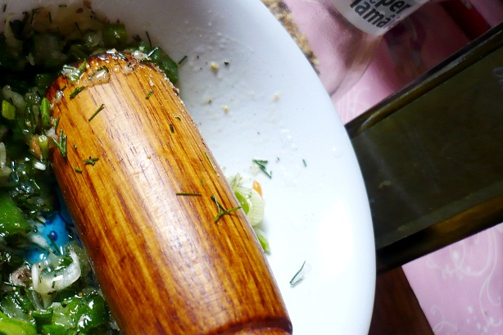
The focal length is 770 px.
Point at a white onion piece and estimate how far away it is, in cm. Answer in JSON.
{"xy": [55, 276], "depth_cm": 22.9}
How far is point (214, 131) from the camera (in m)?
0.264
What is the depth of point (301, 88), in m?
0.253
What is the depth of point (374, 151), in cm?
30.5
